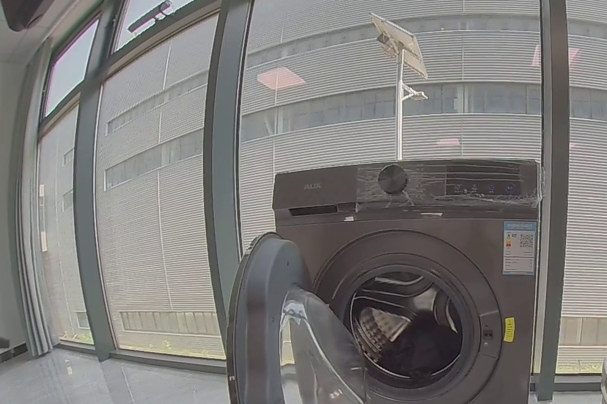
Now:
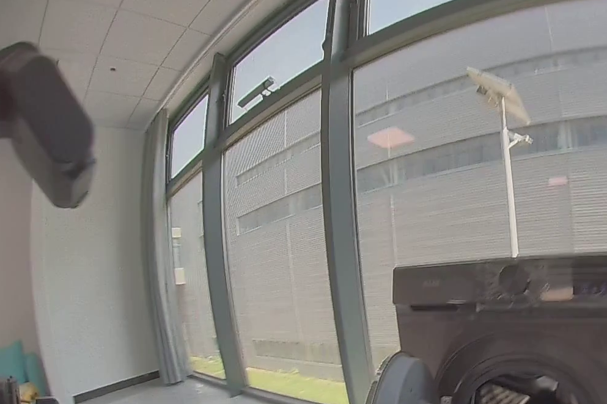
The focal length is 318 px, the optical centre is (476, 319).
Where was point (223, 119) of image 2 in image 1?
[109, 47]
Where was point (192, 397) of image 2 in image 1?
[60, 367]
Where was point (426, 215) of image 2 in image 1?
[311, 149]
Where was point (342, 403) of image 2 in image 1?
[218, 356]
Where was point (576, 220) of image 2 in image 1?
hidden
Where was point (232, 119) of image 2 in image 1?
[119, 45]
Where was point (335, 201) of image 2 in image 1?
[217, 131]
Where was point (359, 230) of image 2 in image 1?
[239, 164]
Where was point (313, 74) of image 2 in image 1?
out of view
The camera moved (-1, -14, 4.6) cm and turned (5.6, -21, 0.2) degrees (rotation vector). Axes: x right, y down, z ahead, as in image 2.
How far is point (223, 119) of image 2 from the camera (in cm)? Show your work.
In image 1: (109, 47)
Lens distortion: too large to triangulate
Estimated depth: about 183.2 cm
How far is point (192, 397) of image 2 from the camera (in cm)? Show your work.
In image 1: (60, 367)
Lens distortion: too large to triangulate
Estimated depth: about 209.0 cm
